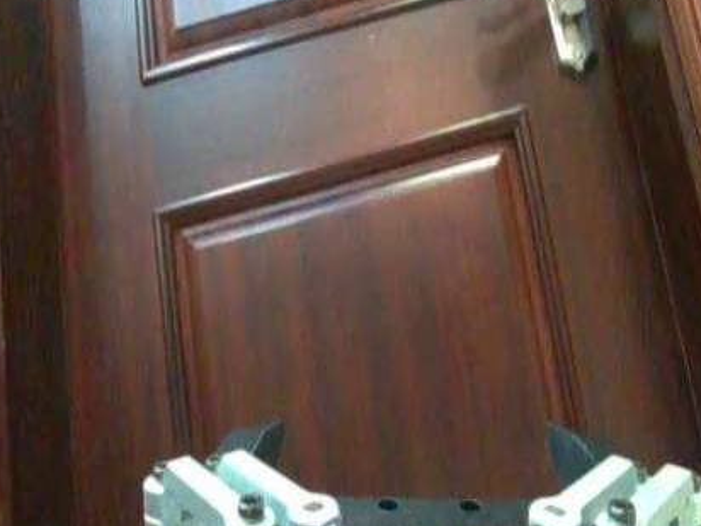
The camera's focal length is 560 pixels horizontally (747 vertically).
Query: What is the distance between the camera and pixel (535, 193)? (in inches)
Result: Pixel (535, 193) sits about 23.6 inches away.
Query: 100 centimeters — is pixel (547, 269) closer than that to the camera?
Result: Yes
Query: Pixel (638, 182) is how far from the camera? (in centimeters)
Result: Roughly 58.0 centimeters.
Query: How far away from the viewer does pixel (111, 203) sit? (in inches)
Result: I'd say 26.0 inches.
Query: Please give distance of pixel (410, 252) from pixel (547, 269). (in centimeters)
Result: About 14.8 centimeters.
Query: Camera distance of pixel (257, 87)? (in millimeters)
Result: The depth is 660 millimeters.
